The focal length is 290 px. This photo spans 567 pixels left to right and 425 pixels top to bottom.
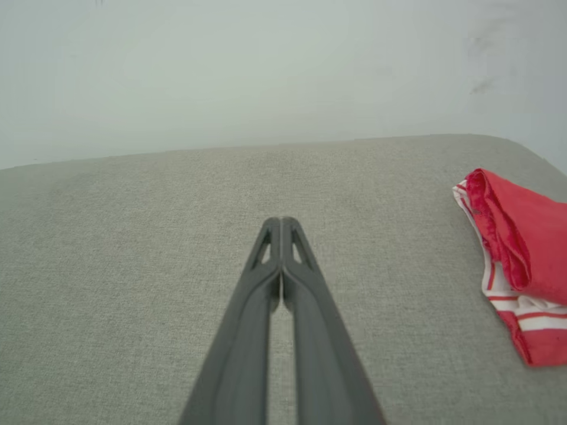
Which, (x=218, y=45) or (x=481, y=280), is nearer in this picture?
(x=481, y=280)

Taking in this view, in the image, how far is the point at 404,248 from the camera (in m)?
0.280

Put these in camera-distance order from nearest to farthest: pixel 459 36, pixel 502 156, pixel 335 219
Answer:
1. pixel 335 219
2. pixel 502 156
3. pixel 459 36

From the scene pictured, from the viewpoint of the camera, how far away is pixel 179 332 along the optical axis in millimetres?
234

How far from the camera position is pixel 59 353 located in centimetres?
22.9

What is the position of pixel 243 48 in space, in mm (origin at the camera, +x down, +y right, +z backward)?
(-338, -84, -589)

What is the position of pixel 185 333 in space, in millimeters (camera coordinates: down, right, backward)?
(98, -79, -233)

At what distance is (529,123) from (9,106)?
1.255 m

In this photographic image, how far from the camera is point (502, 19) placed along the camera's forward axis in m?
0.523

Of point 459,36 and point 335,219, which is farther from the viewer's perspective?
point 459,36

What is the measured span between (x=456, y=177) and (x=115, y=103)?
729mm

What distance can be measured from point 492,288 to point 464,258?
0.037 m

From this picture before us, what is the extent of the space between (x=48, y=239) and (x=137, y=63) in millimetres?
462

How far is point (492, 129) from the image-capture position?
64.8cm

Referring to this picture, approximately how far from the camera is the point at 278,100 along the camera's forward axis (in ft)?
2.116

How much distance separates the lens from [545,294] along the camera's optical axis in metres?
0.200

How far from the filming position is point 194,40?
587 millimetres

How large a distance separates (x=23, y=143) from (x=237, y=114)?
626 millimetres

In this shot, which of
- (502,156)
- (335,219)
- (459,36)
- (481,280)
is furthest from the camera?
(459,36)

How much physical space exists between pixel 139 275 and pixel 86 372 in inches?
3.48

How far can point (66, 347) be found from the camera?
233 millimetres

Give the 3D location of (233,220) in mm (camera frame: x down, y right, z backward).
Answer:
(9, -57, -329)

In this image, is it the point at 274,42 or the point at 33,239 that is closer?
the point at 33,239
